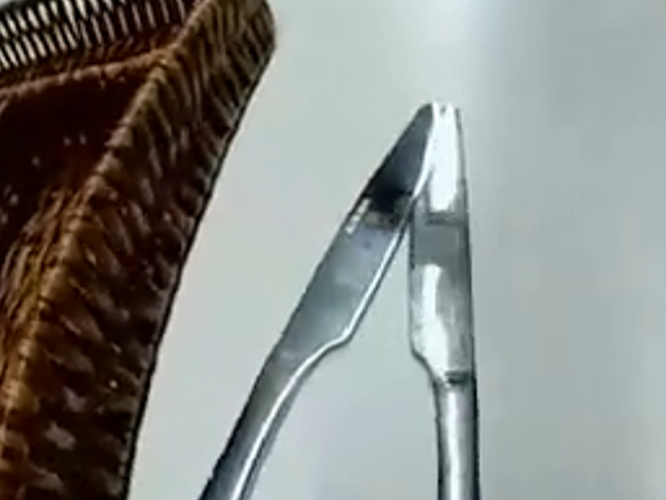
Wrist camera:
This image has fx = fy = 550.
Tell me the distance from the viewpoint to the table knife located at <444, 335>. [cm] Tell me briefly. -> About 14.3 cm from the camera.
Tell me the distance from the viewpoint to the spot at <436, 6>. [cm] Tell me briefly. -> About 25.0 cm from the camera.
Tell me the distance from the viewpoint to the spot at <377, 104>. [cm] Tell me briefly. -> About 20.8 cm from the camera.
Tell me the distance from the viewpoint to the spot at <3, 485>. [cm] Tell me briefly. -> About 9.5 cm from the camera.
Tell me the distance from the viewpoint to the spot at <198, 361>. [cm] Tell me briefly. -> About 15.5 cm from the camera.
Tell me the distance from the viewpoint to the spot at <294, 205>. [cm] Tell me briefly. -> About 18.3 cm from the camera.
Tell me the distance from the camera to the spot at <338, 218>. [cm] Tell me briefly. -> Approximately 17.7 cm.
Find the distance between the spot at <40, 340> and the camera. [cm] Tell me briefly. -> Maybe 11.3 cm.
